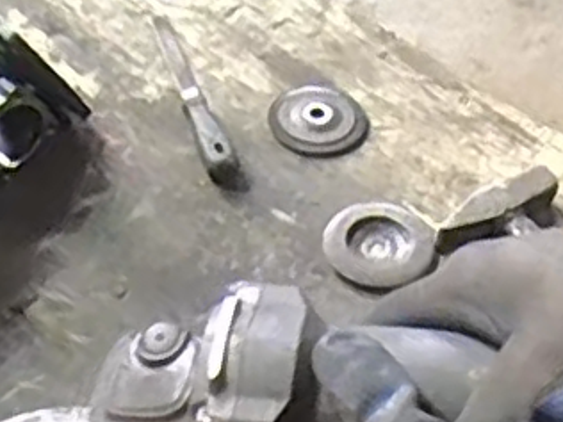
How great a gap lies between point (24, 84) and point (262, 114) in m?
0.235

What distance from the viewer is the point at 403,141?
100.2 cm

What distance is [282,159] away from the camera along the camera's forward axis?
969mm

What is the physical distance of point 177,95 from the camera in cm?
103.0

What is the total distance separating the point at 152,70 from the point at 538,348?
2.625 feet

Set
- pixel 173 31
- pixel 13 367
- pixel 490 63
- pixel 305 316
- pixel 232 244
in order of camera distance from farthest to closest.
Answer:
1. pixel 490 63
2. pixel 173 31
3. pixel 232 244
4. pixel 13 367
5. pixel 305 316

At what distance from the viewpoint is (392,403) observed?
12.53 inches

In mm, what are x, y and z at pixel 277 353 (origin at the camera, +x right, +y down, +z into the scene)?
(-2, 49, 348)

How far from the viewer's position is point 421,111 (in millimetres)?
1029

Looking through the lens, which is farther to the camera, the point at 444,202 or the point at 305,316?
the point at 444,202

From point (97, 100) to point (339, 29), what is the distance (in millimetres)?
286

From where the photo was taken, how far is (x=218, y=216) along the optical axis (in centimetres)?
92.1

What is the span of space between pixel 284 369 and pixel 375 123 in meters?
0.695

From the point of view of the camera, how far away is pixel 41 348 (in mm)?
804

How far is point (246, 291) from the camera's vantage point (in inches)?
14.54

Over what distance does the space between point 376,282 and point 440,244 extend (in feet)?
0.234

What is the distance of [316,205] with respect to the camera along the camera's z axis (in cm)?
93.3

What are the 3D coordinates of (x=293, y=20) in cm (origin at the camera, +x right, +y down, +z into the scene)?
(1.3, -21.7, 113.6)

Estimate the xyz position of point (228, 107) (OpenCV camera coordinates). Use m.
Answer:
(-0.054, -0.106, 1.025)

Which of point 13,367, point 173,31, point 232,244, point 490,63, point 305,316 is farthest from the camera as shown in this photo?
point 490,63

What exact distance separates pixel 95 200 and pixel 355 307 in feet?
0.852

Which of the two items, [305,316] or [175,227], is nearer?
[305,316]

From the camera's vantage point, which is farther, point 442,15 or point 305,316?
point 442,15
